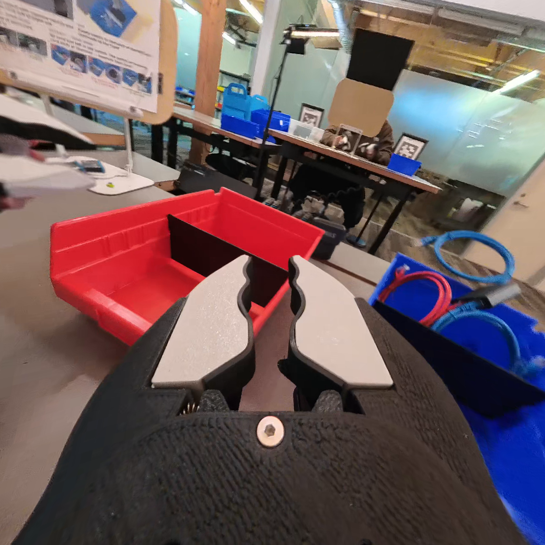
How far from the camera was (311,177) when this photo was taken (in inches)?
78.27

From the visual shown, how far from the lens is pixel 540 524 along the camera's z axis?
186 millimetres

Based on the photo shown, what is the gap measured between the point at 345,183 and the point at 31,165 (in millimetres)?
1822

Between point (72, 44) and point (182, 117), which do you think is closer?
point (72, 44)

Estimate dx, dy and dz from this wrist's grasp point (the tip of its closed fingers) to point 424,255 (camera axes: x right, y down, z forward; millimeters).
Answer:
(2044, -223, 2934)

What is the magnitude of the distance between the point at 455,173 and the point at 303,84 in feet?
8.00

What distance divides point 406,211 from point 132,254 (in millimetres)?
4165

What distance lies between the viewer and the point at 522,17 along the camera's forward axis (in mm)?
2294

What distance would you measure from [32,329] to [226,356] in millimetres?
280

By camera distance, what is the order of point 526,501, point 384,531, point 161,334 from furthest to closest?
point 526,501 > point 161,334 > point 384,531

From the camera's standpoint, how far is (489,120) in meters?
2.75

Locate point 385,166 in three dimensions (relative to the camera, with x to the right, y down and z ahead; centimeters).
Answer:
(97.5, -91.4, 196.6)

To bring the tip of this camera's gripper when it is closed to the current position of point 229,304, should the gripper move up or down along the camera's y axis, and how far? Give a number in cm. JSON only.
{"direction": "down", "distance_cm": 2.1}

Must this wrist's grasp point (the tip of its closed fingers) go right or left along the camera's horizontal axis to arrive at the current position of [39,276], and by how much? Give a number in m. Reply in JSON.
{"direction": "left", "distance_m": 0.289}

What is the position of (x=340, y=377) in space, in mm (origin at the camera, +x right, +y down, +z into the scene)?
(19, 30, 65)

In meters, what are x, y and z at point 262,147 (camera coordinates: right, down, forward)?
(-0.073, -0.880, 1.613)

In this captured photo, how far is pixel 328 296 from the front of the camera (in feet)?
0.31

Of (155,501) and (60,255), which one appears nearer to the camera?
(155,501)

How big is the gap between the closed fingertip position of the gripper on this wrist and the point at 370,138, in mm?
2038

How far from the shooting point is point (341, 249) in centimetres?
61.7

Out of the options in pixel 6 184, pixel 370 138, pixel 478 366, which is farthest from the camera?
pixel 370 138

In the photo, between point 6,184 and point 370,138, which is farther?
point 370,138

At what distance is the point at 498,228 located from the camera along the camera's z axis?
124.30 inches

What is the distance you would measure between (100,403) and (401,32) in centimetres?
443.4

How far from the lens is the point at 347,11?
2934 millimetres

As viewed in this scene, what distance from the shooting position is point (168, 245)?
0.35m

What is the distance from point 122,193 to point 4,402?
0.47 meters
